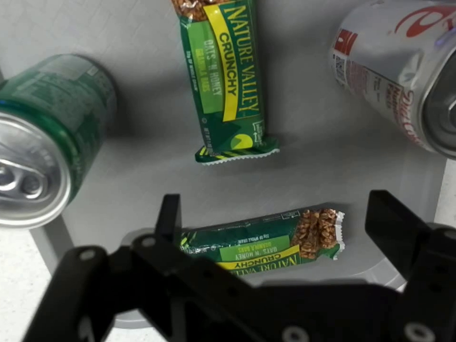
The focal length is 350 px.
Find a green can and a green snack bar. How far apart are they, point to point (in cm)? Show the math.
Green can: at (16, 141), depth ≈ 13.2 cm
Green snack bar: at (280, 240), depth ≈ 25.9 cm
Difference in the image plane ≈ 14.2 cm
Depth difference = 25.9 - 13.2 = 12.7 cm
Distance = √(difference in the image plane² + depth difference²) = √(14.2² + 12.7²) = 19.1 cm
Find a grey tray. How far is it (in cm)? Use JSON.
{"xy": [348, 156], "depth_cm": 25.4}
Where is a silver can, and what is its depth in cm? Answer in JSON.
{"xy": [420, 51], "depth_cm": 13.1}
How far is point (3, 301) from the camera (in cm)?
32.2
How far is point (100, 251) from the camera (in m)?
0.11
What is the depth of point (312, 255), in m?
0.27
